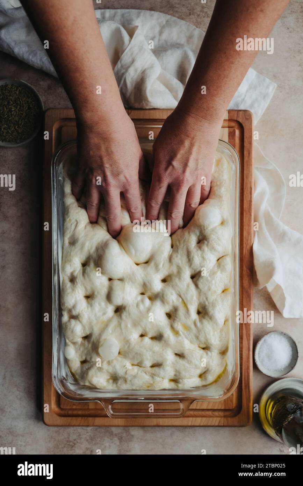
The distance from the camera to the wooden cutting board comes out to 76.0cm.
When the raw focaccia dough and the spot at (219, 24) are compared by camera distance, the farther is the raw focaccia dough.
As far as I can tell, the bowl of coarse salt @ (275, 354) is 76.7cm from the camera.
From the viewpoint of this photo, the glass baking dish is 69.5cm away.
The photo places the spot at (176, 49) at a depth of 76.4cm.
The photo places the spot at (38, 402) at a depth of 78.4cm.
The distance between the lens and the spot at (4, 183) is 78.4cm.
